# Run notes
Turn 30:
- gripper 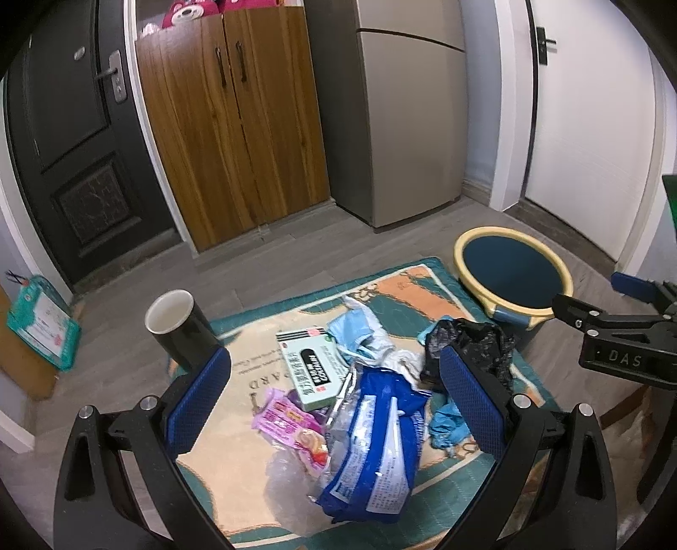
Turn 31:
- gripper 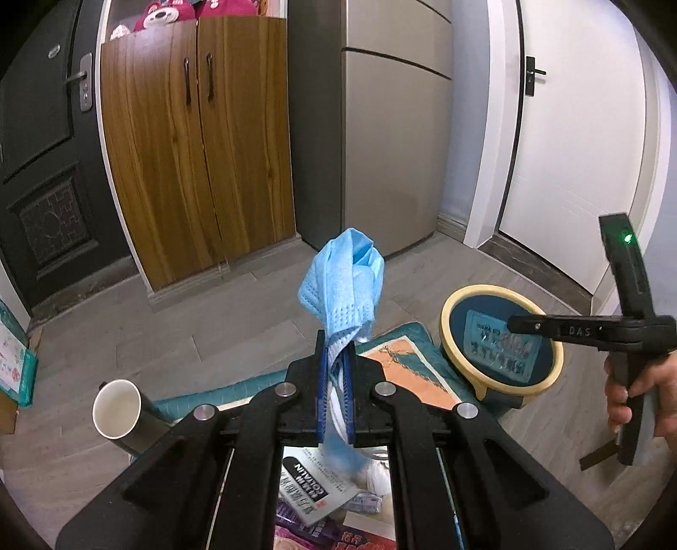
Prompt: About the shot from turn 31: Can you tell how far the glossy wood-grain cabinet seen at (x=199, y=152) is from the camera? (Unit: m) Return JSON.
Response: {"answer_m": 0.630}

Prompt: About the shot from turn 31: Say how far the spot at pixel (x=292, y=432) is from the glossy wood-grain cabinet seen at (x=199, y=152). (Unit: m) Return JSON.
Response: {"answer_m": 0.797}

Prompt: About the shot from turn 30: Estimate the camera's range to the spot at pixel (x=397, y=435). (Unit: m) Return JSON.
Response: {"answer_m": 0.201}

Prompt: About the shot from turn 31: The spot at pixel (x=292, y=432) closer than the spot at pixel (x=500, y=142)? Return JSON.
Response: {"answer": true}

